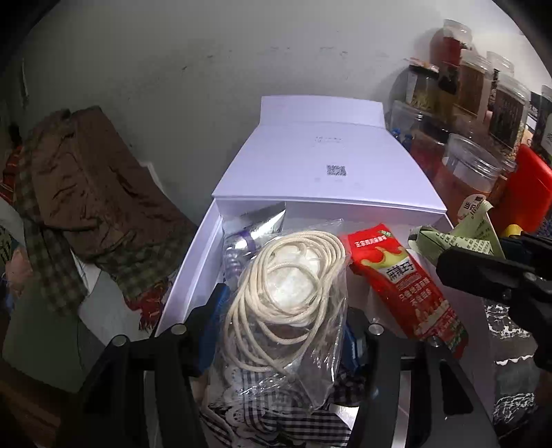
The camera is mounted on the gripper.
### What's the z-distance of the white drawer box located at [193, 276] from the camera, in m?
0.145 m

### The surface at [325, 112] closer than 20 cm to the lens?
no

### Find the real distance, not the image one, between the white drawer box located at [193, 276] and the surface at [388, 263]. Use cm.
14.1 cm

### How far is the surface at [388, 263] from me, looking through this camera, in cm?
13.4 cm

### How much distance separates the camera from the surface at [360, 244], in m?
0.149 m

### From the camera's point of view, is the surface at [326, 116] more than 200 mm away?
yes

